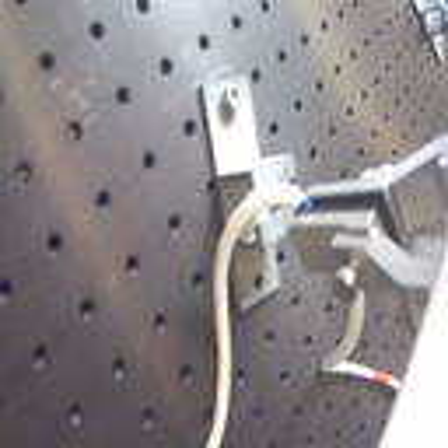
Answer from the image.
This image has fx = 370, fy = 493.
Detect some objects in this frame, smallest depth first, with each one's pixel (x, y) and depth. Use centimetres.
beige cable: [278, 194]; 13.7 cm
silver metal bracket: [239, 166]; 18.3 cm

